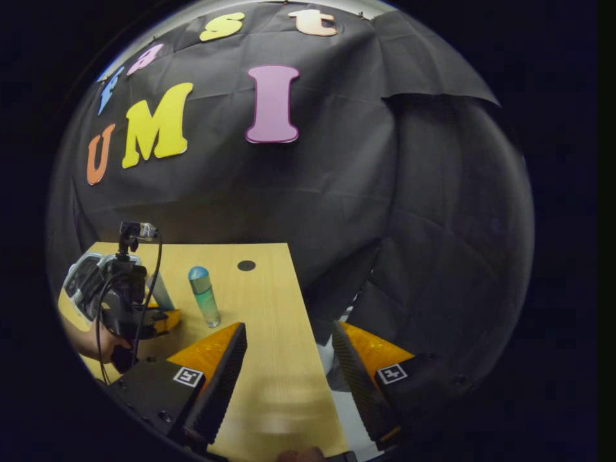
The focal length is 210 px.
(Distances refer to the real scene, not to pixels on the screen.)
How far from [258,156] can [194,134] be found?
0.849 ft

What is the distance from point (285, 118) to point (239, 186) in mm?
322

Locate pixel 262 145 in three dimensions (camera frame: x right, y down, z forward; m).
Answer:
(-0.148, -0.339, 0.660)

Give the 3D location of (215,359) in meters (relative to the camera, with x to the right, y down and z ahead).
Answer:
(-0.048, 0.078, 0.084)

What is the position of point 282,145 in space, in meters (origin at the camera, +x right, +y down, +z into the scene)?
(-0.082, -0.342, 0.677)

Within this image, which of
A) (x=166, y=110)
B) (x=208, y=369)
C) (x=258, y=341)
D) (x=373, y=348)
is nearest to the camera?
(x=208, y=369)

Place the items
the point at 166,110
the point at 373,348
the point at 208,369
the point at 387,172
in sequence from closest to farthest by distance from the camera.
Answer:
the point at 208,369 < the point at 373,348 < the point at 166,110 < the point at 387,172

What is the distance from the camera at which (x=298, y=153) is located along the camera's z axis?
0.70 metres

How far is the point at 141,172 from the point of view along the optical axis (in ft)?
1.96

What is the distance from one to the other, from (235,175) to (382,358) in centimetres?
73.0

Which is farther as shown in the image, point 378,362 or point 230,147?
point 230,147

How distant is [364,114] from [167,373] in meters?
0.91

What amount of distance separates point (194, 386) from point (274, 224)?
75.1 centimetres

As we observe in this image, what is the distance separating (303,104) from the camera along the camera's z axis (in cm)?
62.8

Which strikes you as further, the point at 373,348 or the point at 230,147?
the point at 230,147

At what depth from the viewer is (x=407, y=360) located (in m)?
0.08

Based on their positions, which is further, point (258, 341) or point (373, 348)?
point (258, 341)

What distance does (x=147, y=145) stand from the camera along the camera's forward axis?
21.97 inches

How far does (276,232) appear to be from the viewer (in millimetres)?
807

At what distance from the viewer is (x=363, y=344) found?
0.11 m

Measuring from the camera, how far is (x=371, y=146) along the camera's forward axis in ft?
2.42

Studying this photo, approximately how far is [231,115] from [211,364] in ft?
2.53

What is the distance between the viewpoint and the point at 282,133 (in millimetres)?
653
